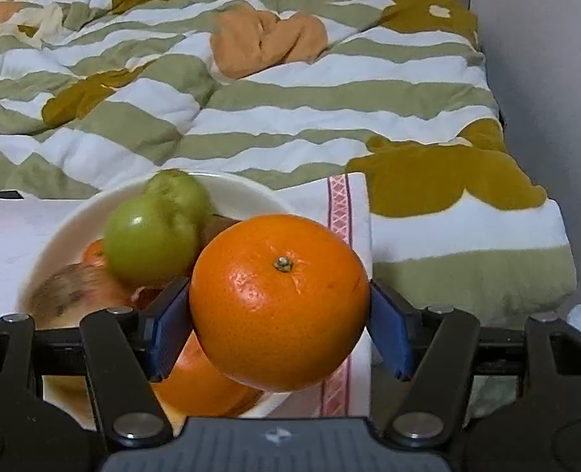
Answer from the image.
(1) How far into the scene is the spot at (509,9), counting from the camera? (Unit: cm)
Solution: 88.9 centimetres
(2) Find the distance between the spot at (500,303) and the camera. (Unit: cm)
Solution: 43.9 centimetres
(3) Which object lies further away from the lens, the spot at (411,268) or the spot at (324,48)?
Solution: the spot at (324,48)
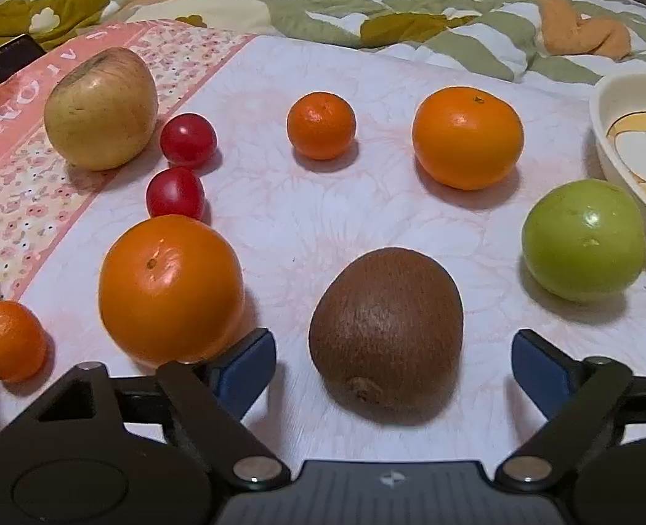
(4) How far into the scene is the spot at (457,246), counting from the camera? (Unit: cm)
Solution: 20.8 centimetres
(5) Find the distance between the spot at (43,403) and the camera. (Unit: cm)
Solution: 7.7 centimetres
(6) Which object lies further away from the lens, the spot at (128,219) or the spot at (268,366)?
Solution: the spot at (128,219)
